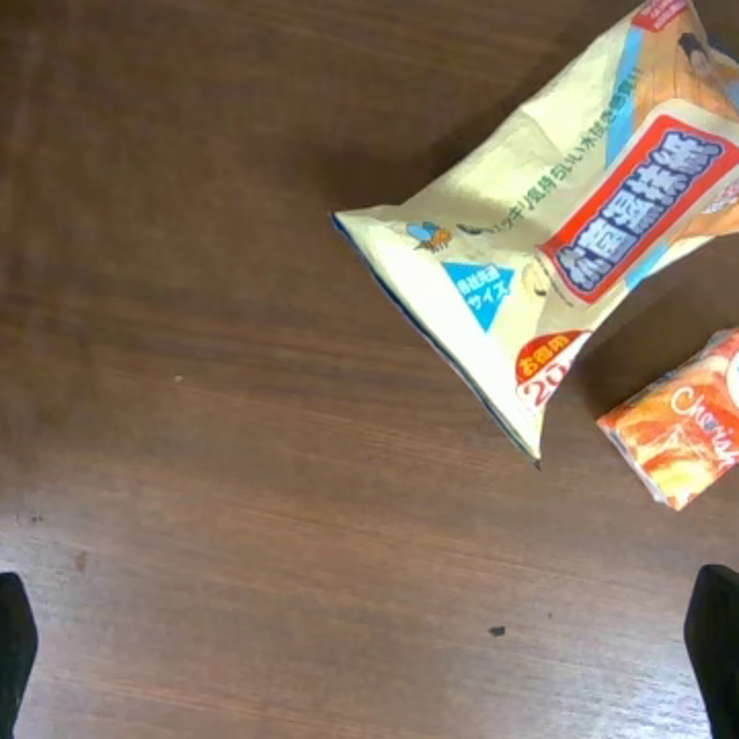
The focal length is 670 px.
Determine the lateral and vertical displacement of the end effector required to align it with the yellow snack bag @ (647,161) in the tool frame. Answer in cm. 12.0 centimetres right; 2.9 centimetres up
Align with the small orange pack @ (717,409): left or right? right
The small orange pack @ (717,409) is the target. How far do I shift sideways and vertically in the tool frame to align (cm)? 15.8 centimetres right; 7.4 centimetres down
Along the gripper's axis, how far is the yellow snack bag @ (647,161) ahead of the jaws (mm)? 221 millimetres
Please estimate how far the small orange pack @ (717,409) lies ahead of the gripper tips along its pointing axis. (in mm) 189 millimetres
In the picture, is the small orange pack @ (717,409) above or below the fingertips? above
